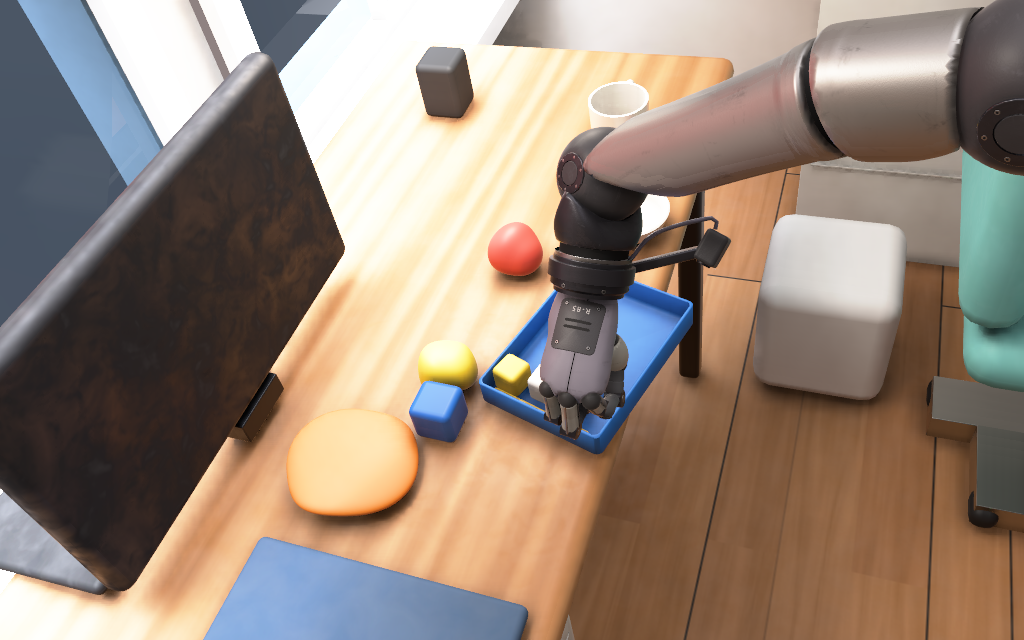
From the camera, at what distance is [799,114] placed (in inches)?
19.02

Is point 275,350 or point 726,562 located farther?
point 726,562

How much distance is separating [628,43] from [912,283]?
962 millimetres

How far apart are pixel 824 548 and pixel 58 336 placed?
138.1cm

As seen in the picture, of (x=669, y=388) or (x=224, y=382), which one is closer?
(x=224, y=382)

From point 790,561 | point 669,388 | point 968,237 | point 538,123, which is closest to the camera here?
point 968,237

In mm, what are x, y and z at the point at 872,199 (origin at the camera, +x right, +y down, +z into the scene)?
(806, -269, 1991)

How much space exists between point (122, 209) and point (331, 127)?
979 millimetres

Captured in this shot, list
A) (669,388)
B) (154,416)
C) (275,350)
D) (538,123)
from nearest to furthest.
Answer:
(154,416), (275,350), (538,123), (669,388)

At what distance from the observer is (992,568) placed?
1578mm

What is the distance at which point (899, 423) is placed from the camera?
5.910 feet

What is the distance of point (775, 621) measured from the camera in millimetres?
1571

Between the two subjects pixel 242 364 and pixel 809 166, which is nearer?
pixel 242 364

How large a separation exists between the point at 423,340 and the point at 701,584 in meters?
0.84

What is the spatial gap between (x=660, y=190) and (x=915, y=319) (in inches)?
62.80

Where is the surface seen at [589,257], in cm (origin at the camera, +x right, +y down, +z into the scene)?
(5.6, -4.5, 64.4)

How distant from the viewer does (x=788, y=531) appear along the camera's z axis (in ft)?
5.51

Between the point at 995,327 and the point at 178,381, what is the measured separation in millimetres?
1062

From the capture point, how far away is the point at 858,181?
1968 millimetres

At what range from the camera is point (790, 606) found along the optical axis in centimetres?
158.5

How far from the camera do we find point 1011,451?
165.8 centimetres

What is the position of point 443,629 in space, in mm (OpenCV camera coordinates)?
(-64, 289, 833)

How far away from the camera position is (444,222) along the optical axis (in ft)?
4.10
